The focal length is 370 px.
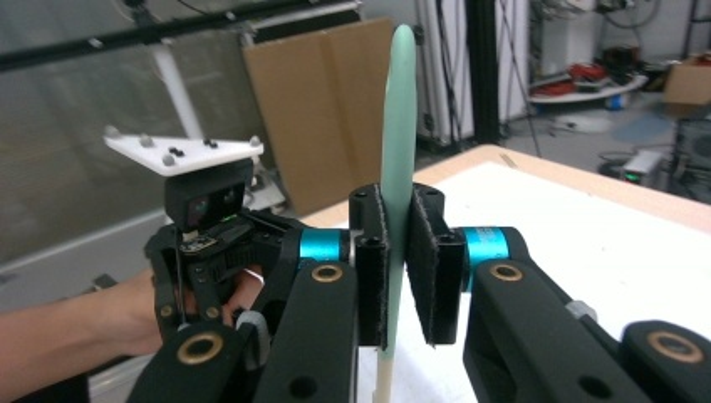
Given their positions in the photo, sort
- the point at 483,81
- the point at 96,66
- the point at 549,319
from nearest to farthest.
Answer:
1. the point at 549,319
2. the point at 483,81
3. the point at 96,66

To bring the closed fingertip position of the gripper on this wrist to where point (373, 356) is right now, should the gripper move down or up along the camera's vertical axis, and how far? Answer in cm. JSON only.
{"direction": "down", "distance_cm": 13.9}

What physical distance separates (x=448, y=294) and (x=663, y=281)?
383 mm

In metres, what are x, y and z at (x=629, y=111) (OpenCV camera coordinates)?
(1.869, -0.608, 2.464)

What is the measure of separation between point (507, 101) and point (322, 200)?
1.393 m

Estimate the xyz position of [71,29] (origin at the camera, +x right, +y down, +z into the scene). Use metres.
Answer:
(-1.531, -0.923, 1.949)

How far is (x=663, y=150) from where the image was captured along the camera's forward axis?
1.917m

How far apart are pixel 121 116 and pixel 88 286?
99.5cm

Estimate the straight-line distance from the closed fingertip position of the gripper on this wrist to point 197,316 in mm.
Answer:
139

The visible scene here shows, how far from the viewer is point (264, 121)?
6.181 ft

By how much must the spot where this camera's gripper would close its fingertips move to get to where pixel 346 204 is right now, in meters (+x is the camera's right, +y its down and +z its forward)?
(-0.026, -0.001, 0.554)

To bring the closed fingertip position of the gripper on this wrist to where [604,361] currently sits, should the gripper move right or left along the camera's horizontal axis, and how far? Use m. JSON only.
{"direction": "right", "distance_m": 0.025}

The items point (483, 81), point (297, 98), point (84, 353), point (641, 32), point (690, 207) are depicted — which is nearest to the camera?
point (84, 353)

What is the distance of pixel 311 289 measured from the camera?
6.5 cm

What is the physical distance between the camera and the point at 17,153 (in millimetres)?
2014

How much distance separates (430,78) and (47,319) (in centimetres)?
218.7

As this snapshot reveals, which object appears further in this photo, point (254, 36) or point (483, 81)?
point (254, 36)

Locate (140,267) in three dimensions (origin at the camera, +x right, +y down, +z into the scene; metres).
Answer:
(-1.116, 0.346, 1.877)

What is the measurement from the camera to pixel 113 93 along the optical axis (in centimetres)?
211.1

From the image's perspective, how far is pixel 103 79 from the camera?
2.073 m

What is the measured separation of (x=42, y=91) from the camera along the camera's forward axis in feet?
6.487

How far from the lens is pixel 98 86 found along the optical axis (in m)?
2.072

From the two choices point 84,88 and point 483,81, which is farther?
point 84,88

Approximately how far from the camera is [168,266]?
0.213 metres

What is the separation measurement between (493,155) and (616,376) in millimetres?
725

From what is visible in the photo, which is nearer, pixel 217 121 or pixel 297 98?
pixel 297 98

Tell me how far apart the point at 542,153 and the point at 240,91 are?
1927 millimetres
